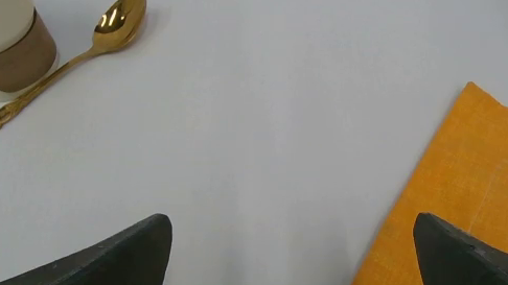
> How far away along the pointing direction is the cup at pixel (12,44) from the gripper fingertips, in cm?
13.6 centimeters
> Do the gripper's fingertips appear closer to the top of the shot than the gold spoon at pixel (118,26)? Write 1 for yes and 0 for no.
0
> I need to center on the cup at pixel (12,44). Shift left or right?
left
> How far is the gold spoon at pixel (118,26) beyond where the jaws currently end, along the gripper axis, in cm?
18.7 centimeters
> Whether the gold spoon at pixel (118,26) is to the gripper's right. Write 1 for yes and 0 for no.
0
